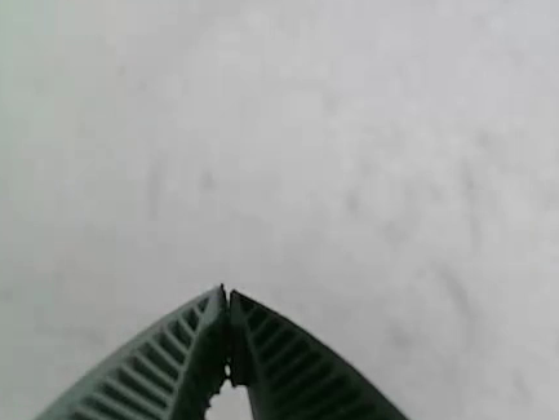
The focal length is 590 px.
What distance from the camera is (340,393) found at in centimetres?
9.8

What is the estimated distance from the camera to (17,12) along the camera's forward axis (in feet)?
0.610

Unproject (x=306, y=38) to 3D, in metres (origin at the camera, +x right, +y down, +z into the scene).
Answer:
(0.008, -0.053, 0.181)

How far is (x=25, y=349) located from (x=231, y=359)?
8.8 cm

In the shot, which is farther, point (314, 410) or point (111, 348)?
point (111, 348)

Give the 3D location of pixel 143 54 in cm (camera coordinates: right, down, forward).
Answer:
(-4.3, -4.9, 18.3)

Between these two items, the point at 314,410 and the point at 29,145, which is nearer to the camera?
the point at 314,410

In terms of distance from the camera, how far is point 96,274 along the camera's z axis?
0.177 meters

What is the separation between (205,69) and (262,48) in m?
0.019

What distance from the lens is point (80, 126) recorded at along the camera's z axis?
0.182m

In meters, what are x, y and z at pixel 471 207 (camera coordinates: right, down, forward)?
(0.055, -0.001, 0.173)

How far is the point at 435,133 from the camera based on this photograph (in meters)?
0.176

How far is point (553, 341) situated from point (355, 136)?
0.261ft

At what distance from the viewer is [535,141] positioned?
0.174m

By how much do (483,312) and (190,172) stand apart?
94 millimetres

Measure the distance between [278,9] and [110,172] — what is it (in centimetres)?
7.3

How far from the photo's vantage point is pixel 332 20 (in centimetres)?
18.1

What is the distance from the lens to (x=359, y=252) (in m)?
0.174

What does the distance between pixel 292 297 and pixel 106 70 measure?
92 mm

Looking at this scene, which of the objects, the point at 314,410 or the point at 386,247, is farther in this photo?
the point at 386,247

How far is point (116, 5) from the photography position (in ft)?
0.606
